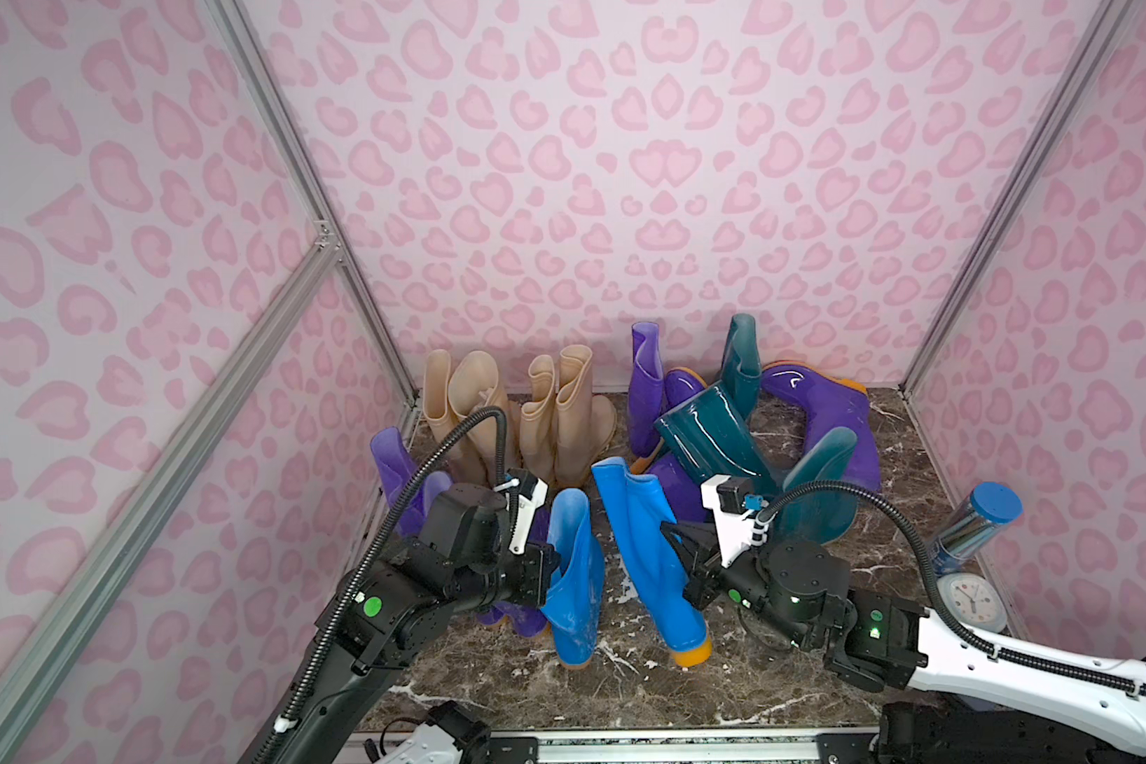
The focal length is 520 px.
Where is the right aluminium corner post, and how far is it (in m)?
(1043, 155), 0.837 m
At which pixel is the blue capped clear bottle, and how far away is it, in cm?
(988, 508), 78.9 cm
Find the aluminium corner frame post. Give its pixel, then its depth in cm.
(329, 251), 91.5 cm
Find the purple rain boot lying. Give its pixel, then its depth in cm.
(653, 393), 90.7 cm
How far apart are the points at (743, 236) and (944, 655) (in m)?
0.777
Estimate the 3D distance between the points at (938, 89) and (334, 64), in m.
0.911
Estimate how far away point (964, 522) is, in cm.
83.3
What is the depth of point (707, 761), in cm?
76.5
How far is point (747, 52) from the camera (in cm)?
77.8
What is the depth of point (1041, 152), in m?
0.837
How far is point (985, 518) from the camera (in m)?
0.793
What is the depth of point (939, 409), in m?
1.173
